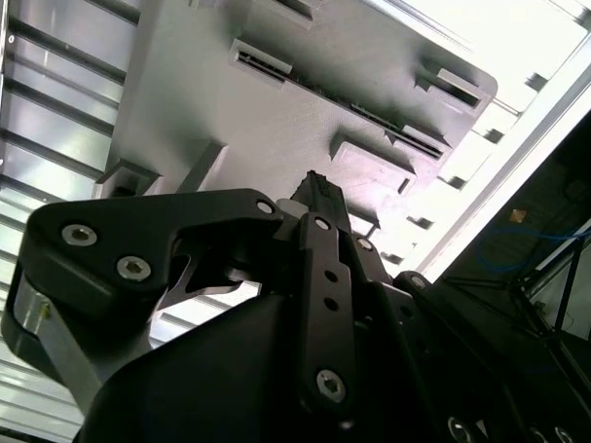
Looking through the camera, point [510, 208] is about 1139 millimetres away.
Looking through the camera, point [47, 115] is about 266 millimetres away.
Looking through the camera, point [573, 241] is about 1069 millimetres away.
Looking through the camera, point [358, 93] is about 244 millimetres away.
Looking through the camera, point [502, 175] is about 276 millimetres away.
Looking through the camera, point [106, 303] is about 70 millimetres away.
